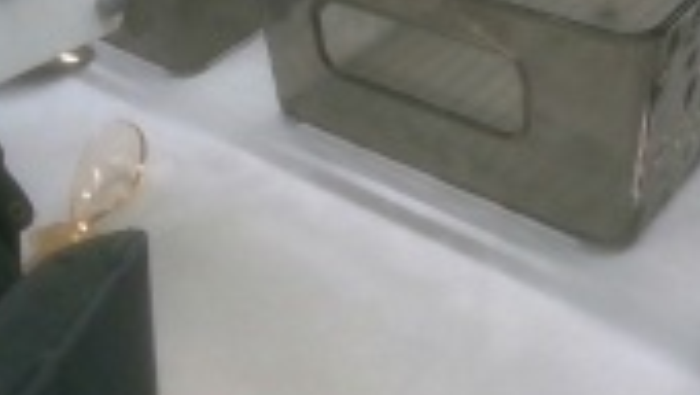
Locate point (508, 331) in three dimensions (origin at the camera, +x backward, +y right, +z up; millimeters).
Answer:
(-257, 46, -39)

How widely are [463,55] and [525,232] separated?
0.061m

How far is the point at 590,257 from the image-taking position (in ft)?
0.906

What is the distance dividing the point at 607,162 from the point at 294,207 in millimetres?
108

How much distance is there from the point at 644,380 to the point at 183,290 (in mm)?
141

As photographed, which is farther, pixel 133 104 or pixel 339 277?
pixel 133 104

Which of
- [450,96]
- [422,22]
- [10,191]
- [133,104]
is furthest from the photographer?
[133,104]

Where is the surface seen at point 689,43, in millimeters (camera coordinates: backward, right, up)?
(-248, 94, 43)

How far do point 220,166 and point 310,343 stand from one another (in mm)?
98

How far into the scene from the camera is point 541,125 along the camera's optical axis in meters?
0.263

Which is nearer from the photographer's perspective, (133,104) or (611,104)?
(611,104)

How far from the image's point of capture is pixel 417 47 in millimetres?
309

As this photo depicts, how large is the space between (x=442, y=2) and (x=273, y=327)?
107 mm

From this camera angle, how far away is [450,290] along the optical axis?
27.2 cm

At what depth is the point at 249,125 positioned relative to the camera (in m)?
0.353

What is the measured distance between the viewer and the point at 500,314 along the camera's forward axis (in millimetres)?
262

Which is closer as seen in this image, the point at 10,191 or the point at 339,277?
the point at 10,191

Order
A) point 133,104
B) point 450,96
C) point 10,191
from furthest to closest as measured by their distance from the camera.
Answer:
point 133,104 > point 450,96 > point 10,191

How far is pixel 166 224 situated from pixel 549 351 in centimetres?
13.8

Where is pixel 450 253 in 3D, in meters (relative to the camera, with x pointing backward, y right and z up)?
(-0.284, 0.032, -0.018)

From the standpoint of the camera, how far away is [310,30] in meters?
0.311

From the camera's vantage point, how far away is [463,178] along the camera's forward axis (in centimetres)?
30.2

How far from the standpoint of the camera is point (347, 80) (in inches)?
12.37
